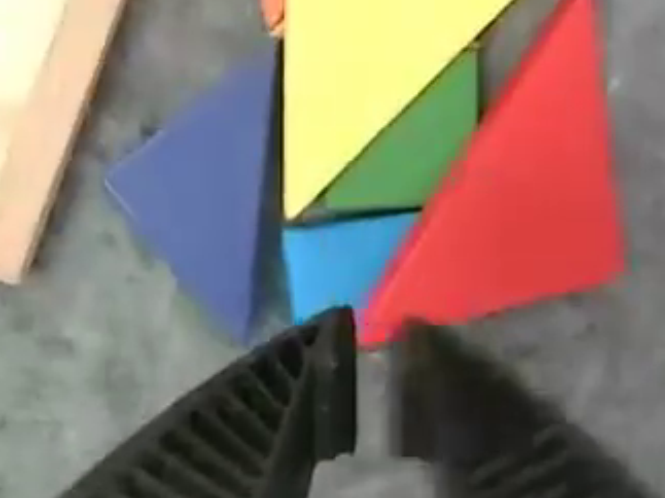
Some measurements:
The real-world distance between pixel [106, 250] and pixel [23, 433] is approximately 4.3 centimetres.
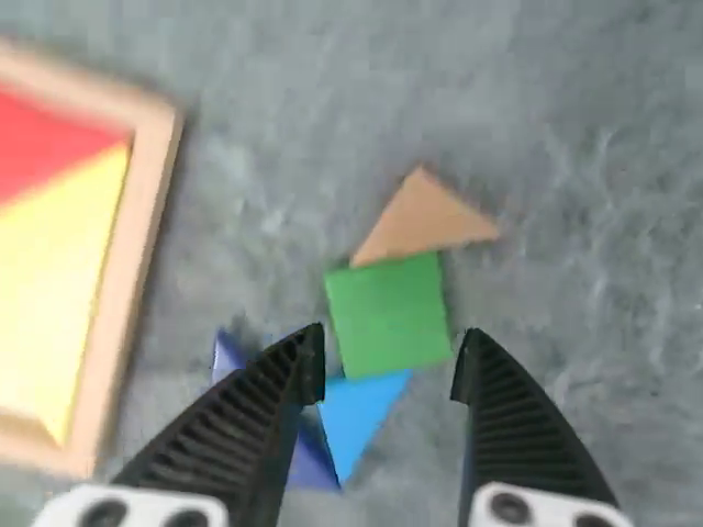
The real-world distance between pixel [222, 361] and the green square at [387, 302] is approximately 5.8 centimetres.
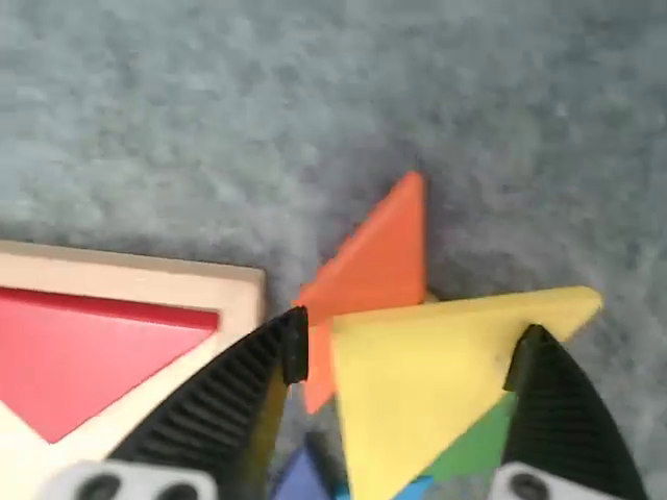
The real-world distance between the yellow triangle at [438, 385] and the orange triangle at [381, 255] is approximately 3.8 centimetres.
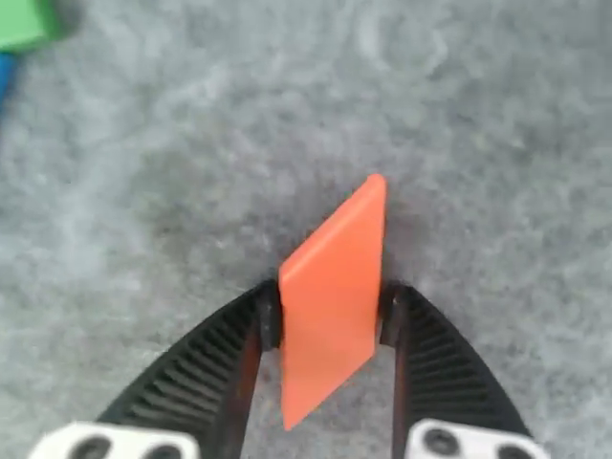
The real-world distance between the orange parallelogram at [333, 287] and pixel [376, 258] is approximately 1.3 centimetres.
